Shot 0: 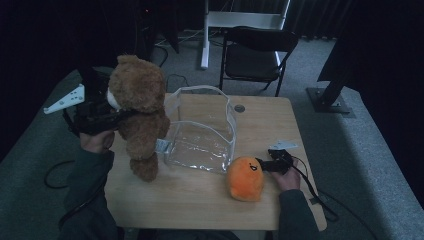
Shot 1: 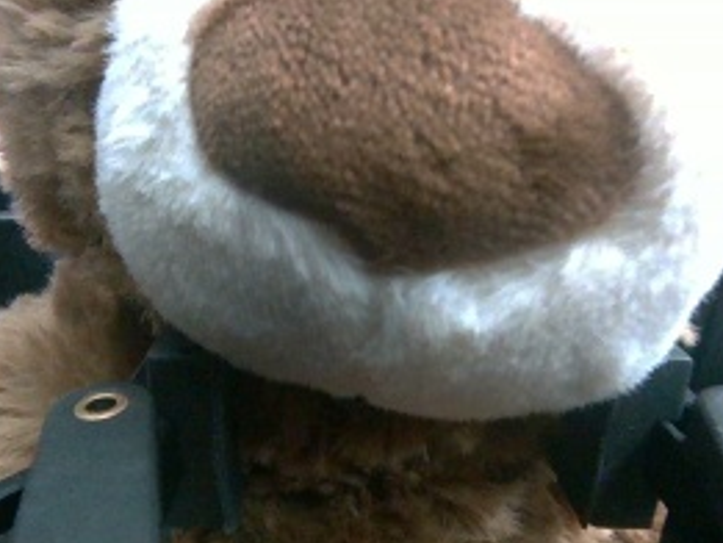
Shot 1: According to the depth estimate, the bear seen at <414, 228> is 0.06 meters from the camera.
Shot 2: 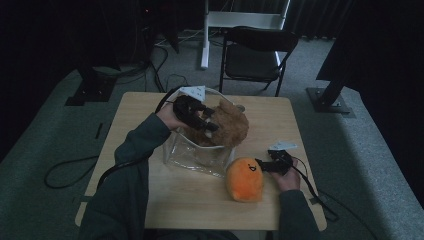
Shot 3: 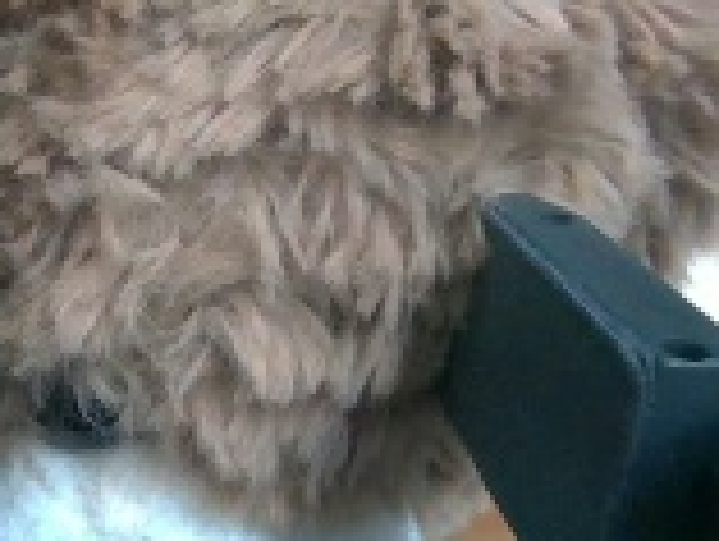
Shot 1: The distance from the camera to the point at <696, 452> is 0.07 meters.
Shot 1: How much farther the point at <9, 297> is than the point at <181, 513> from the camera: 0.80 meters.
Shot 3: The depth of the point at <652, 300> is 0.09 meters.
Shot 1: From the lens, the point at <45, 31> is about 0.07 meters away.
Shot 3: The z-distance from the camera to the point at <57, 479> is 0.09 meters.
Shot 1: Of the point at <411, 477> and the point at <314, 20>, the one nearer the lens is the point at <314, 20>.
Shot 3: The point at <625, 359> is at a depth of 0.08 meters.
